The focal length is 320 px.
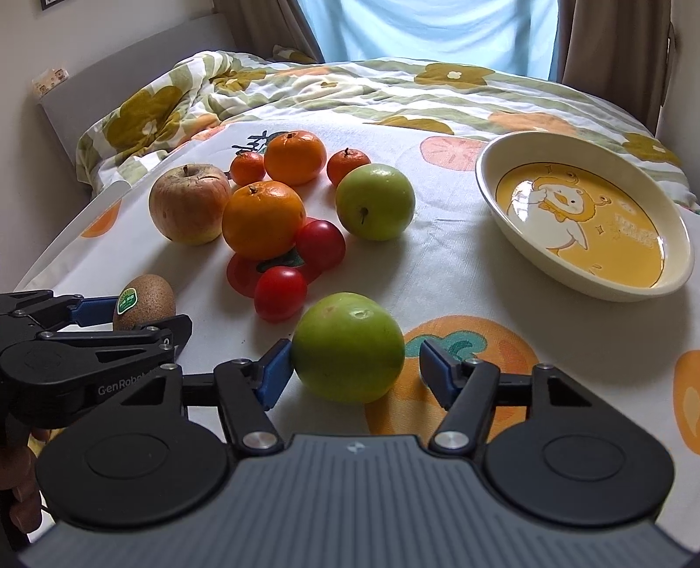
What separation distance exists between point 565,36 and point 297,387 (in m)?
1.561

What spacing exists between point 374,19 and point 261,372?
1727 millimetres

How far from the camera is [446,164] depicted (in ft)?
0.961

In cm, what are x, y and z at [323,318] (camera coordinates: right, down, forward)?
(-1.1, 1.9, 12.5)

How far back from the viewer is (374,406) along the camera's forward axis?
15.6 centimetres

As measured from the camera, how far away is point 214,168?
0.242 meters

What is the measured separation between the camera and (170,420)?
2.24 inches

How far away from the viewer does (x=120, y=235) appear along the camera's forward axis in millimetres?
290

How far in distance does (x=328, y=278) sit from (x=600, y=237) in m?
0.212

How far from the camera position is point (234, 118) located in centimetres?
97.8

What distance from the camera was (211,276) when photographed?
23.2cm

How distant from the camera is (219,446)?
52mm

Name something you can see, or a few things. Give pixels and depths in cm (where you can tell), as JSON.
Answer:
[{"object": "kiwi", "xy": [149, 297], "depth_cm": 17.6}, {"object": "oval duck-print dish", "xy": [490, 192]}, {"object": "green apple", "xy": [348, 348], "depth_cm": 11.8}]

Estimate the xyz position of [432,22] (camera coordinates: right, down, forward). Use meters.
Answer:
(0.370, -1.159, 1.176)

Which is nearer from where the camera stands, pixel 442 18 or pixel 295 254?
pixel 295 254

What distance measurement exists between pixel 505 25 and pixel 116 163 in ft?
5.442

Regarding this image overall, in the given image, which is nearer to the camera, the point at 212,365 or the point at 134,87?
the point at 212,365

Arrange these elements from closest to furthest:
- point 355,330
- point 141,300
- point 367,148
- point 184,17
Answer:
1. point 355,330
2. point 141,300
3. point 367,148
4. point 184,17
